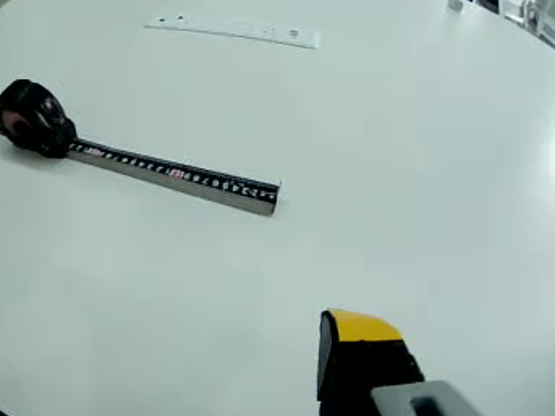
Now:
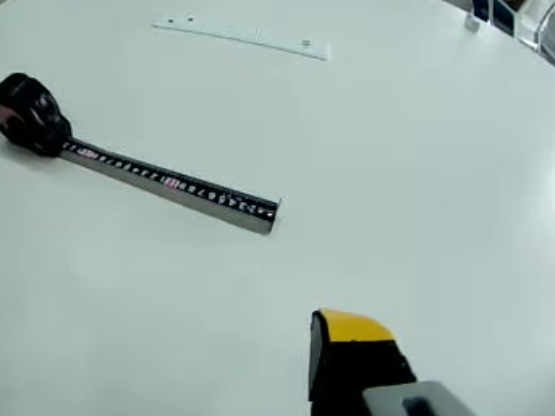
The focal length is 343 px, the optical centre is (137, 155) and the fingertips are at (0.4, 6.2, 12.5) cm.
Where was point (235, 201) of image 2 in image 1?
[238, 187]
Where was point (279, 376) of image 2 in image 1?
[286, 356]
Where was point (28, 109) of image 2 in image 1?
[34, 113]
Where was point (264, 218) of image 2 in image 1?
[266, 201]
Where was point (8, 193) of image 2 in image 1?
[15, 195]
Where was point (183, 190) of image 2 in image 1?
[188, 180]
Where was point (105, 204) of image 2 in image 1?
[111, 200]
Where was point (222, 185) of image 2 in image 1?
[224, 172]
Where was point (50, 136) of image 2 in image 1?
[57, 138]
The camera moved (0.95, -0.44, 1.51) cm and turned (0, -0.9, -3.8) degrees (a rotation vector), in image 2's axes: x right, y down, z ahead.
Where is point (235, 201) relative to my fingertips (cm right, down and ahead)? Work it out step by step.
Same point in image 1: (238, 187)
Lens distortion: small
With the camera's turn undone = (238, 187) rotated by (0, 0.9, 3.8) degrees = (242, 194)
Shift in x = 242 - 235 = 7 px, too small to triangulate
Depth ≈ 29.8 cm
Right of the camera ≈ 8.8 cm
Down from the camera ≈ 4.2 cm
Offset = (right, down, depth) - fingertips = (8.8, 4.2, 29.8) - (0.4, 6.2, 12.5) = (8.4, -2.0, 17.3) cm
Would closing now pinch that exact spot? no
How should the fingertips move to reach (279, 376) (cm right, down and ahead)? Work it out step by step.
Same point in image 1: (286, 356)
Lens distortion: too large to triangulate
Depth ≈ 20.2 cm
Right of the camera ≈ 10.6 cm
Down from the camera ≈ 16.6 cm
Offset = (right, down, depth) - fingertips = (10.6, 16.6, 20.2) - (0.4, 6.2, 12.5) = (10.2, 10.4, 7.7) cm
Would closing now pinch that exact spot? no
